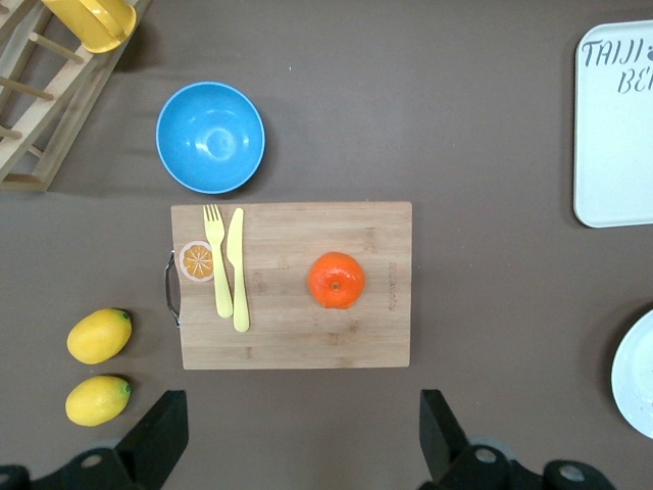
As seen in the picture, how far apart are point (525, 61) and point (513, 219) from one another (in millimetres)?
211

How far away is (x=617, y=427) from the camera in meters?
0.596

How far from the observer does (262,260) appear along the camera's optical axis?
0.546 m

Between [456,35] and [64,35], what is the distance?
520mm

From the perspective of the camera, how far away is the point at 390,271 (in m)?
0.548

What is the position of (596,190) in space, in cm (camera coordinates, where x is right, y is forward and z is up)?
(37.0, 54.5, 8.2)

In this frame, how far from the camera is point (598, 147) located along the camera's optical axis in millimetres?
538

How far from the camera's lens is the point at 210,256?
0.541 meters

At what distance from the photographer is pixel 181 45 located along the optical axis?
1.697 ft

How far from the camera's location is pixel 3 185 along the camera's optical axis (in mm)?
477

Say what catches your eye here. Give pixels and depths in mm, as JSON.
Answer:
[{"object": "orange", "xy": [336, 280], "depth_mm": 492}, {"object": "yellow fork", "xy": [215, 260], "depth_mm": 539}, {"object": "blue bowl", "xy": [211, 136], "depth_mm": 522}]

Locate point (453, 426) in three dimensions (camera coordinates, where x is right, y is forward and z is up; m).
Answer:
(0.038, 0.122, -0.055)

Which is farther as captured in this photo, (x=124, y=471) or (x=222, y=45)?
(x=222, y=45)

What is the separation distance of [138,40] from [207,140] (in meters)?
0.159

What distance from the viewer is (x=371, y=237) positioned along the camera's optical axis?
54.1 cm

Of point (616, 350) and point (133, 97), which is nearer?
point (133, 97)

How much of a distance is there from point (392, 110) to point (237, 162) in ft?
0.718

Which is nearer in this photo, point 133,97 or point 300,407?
point 133,97
